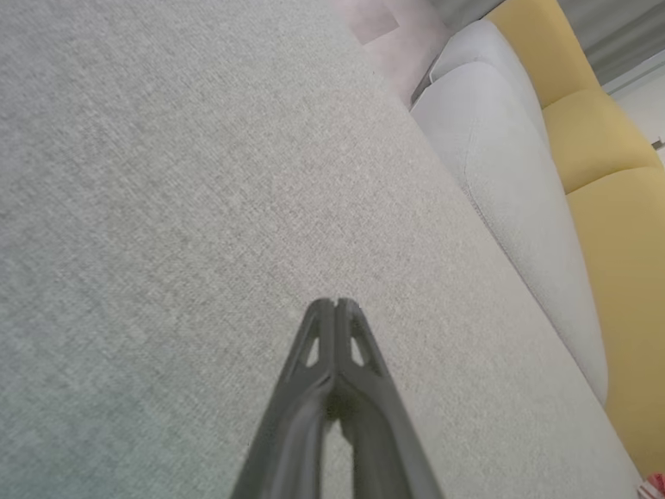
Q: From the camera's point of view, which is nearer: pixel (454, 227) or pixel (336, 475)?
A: pixel (336, 475)
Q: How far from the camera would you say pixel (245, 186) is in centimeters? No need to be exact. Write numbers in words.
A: seventeen centimetres
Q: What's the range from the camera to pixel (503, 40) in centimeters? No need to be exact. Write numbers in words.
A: two hundred twenty-four centimetres
